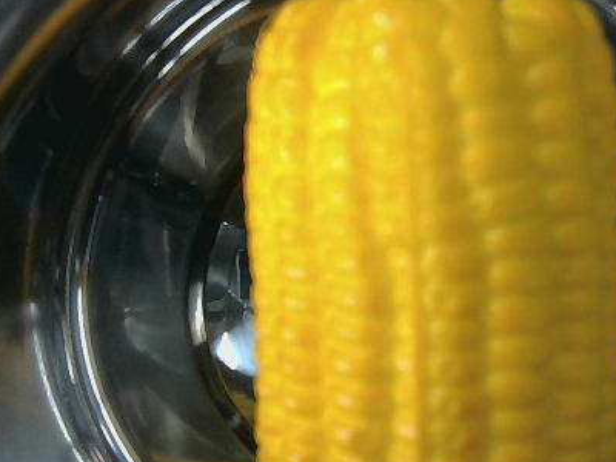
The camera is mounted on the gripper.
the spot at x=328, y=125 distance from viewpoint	4 inches
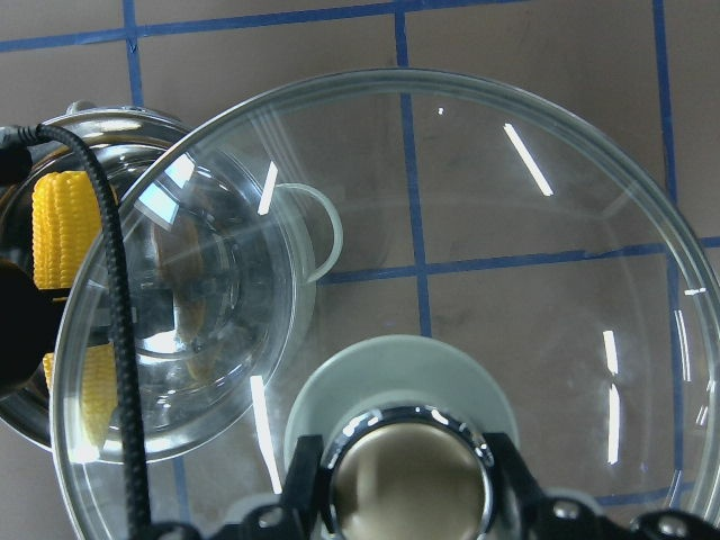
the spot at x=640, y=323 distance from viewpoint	19 inches
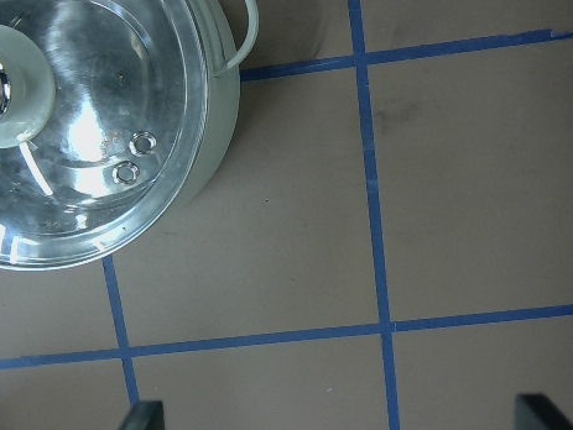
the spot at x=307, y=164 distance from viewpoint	19 inches
